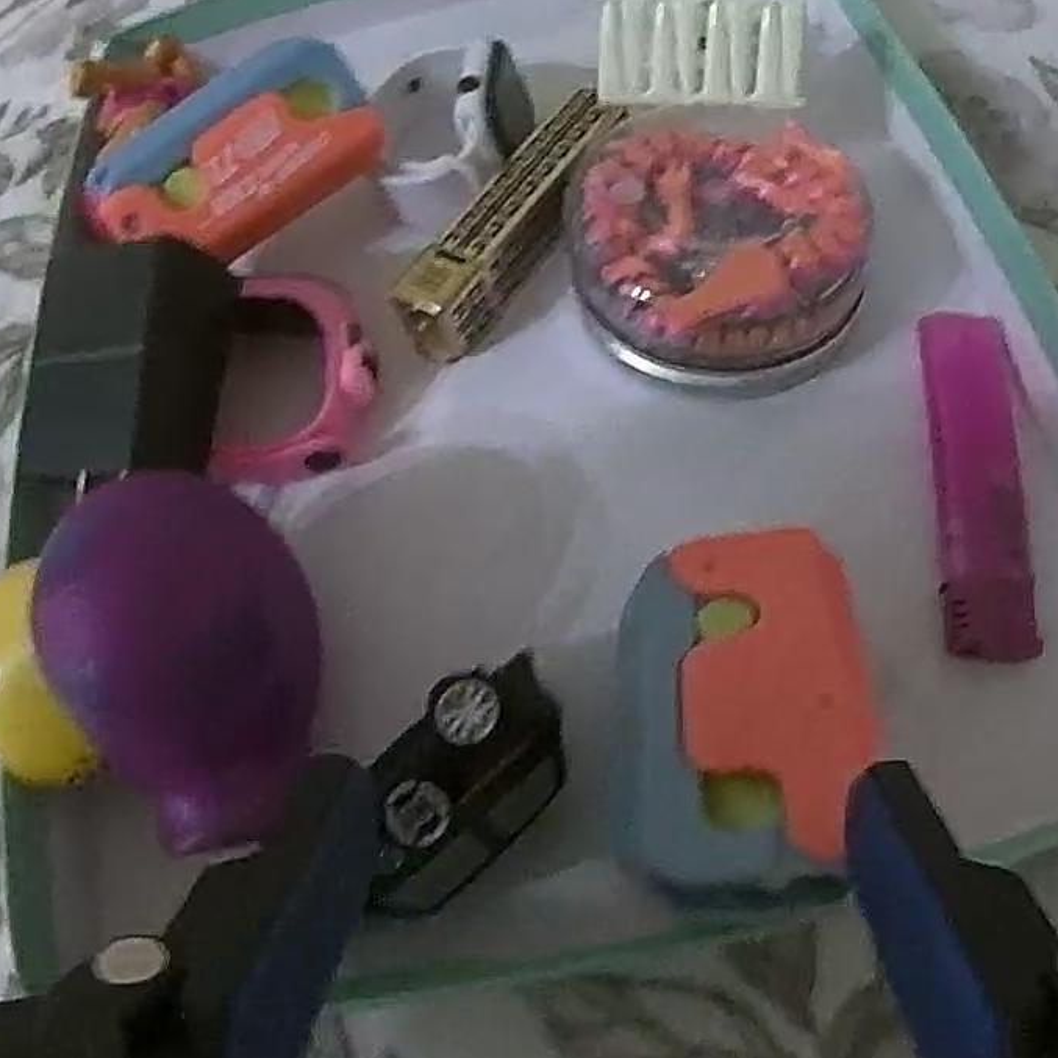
Prompt: Imagine sliding the yellow ball at column 7, row 699 to where the blue-and-orange block toy at column 744, row 671 is: how far left/right, up/down and forward/back does it go, by the camera's axes?
A: 13.5 cm left / 0.9 cm up / 0.1 cm forward
B: 13.5 cm right / 0.9 cm up / 0.1 cm forward
Response: B: 13.5 cm right / 0.9 cm up / 0.1 cm forward

Prompt: The pink watch is where the blue-and-orange block toy has to end up. Which way does it move, left or right?
A: right
B: left
Response: B: left

Prompt: Is the blue-and-orange block toy wider than a width of 8 cm?
A: Yes
B: No
Response: B: No

Prompt: Up or down in the image: which way must the pink watch move to reach the yellow ball?
A: down
B: up
Response: A: down

